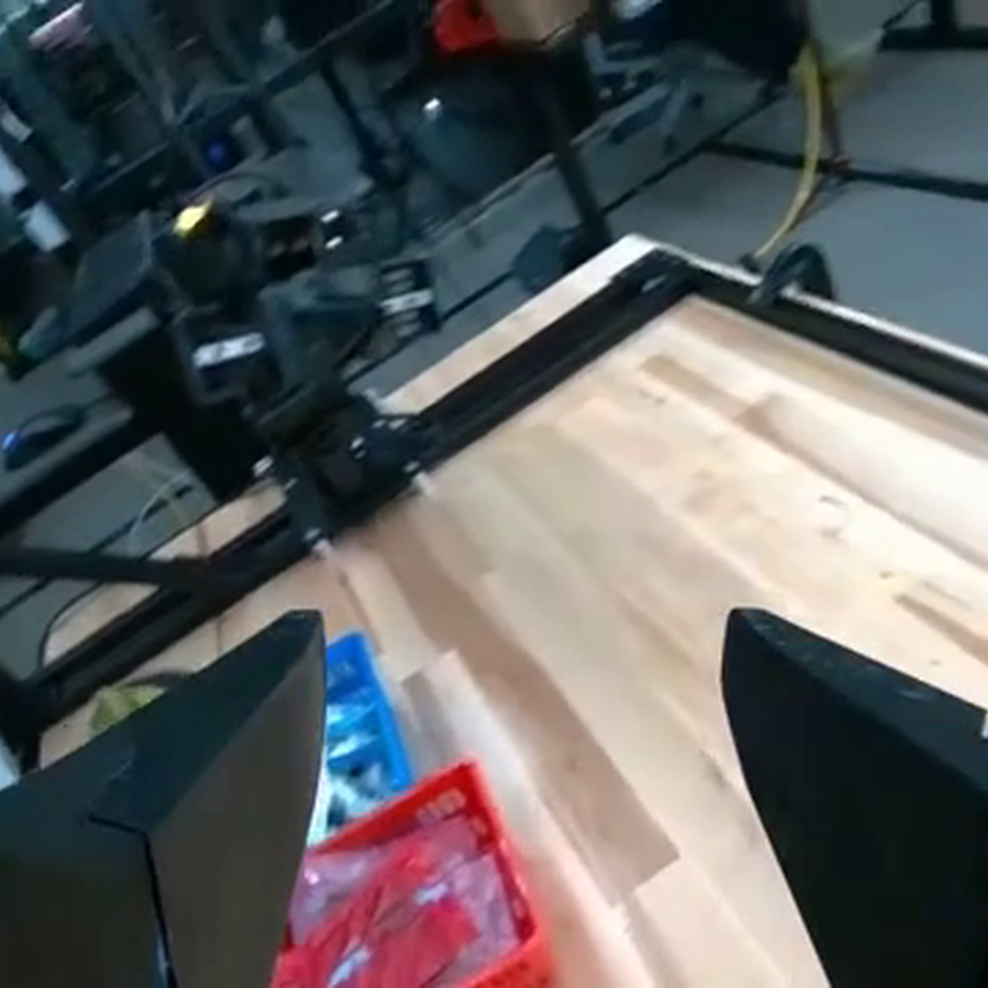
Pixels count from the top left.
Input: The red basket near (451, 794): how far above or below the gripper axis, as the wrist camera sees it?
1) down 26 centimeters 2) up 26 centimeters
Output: 1)
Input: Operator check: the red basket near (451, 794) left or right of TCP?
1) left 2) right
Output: 1)
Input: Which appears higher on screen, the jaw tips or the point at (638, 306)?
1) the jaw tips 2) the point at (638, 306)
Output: 2)
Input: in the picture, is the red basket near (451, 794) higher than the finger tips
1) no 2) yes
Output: 1)
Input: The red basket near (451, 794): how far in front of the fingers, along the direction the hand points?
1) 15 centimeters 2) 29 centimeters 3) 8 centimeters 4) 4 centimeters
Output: 2)
